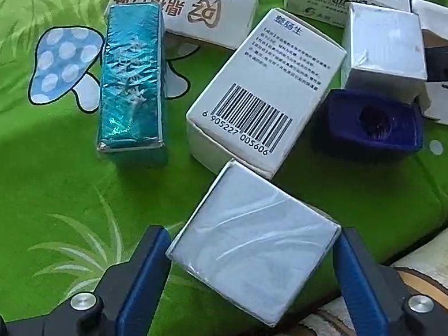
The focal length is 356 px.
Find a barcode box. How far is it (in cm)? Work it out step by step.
Position in the image: (263, 87)
Endpoints: (219, 70), (304, 127)
Apparent size = sqrt((304 - 219)^2 + (127 - 70)^2) = 102 px
True size ≈ 4.0 cm
Distance = focal length * true size / apparent size = 356 * 4.0 / 102 = 14.0 cm
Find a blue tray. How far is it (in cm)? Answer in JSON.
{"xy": [372, 125], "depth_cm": 16.4}
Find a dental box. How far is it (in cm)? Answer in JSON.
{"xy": [188, 9], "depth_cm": 17.5}
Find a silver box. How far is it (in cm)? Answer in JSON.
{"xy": [254, 240], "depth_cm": 11.0}
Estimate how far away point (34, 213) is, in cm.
14.5
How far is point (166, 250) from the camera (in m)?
0.109
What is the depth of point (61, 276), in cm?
13.6
